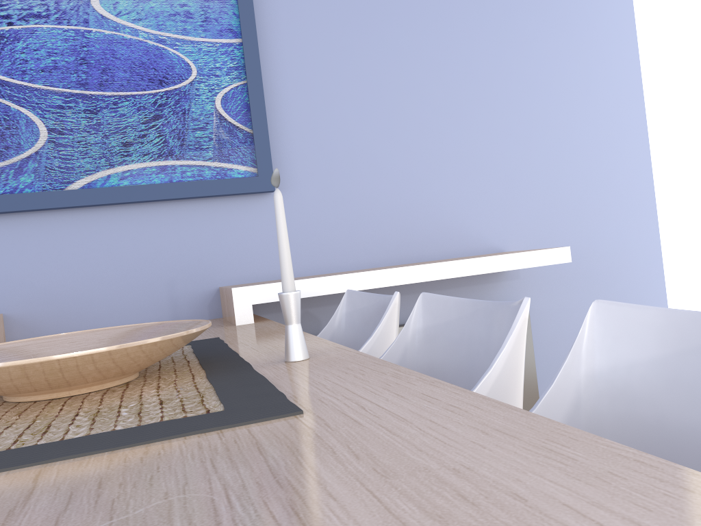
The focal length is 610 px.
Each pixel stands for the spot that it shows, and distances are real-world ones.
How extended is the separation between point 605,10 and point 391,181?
1440mm

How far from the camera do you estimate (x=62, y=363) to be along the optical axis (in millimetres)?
853

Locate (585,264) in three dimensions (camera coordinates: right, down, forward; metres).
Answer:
(1.13, 0.01, 2.91)

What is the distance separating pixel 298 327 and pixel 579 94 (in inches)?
93.8

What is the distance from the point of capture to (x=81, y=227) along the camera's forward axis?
2257 mm

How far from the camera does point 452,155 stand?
2716 millimetres

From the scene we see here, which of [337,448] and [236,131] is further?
[236,131]

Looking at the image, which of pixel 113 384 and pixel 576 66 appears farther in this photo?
pixel 576 66

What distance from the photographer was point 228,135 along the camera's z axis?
2358 millimetres

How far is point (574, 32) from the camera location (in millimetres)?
2927

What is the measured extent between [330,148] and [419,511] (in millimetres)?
2252

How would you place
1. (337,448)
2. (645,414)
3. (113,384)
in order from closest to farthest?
(337,448) → (645,414) → (113,384)

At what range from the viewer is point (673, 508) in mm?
358

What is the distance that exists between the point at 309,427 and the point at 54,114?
1.98 meters

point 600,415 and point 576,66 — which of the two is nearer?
point 600,415

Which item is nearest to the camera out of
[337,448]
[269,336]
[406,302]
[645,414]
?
[337,448]

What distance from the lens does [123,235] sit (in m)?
2.30

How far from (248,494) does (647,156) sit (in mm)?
3094

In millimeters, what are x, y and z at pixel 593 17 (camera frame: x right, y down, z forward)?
(1188, -1198, 2963)

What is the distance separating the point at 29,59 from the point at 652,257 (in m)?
2.87

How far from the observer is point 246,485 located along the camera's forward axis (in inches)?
18.9

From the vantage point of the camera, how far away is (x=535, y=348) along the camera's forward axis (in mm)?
2812

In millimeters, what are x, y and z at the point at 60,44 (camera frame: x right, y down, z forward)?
(-1046, -789, 2191)
